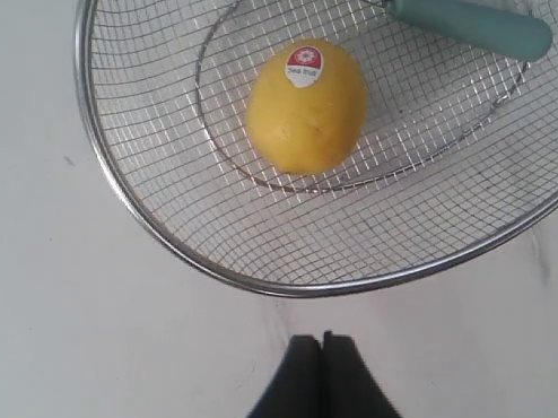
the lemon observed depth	0.241 metres
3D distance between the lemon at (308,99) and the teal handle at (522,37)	0.146 metres
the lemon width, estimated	0.052 metres
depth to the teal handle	0.311 metres
